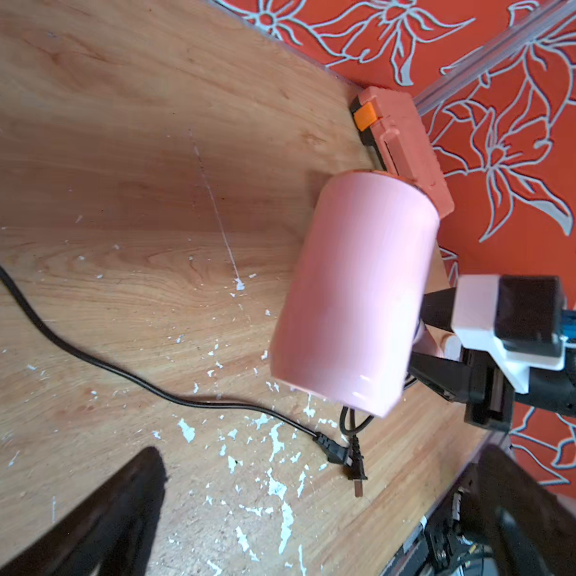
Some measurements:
For alignment with the pink barrel near (349, 315), the direction of travel is right.
In the end effector frame, the vertical misalignment between the approach axis and the pink barrel near (349, 315) is 3 mm up.
